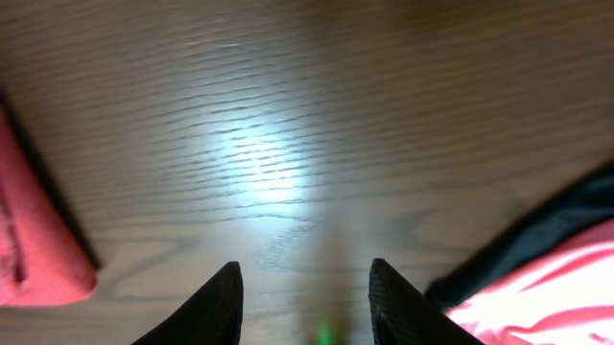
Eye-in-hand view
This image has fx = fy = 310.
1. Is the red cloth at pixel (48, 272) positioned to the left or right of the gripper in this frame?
The red cloth at pixel (48, 272)? left.
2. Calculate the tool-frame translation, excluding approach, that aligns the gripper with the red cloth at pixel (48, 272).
Go 6.7in to the left and 3.0in down.
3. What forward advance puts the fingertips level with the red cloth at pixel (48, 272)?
I'd say 3.4in.
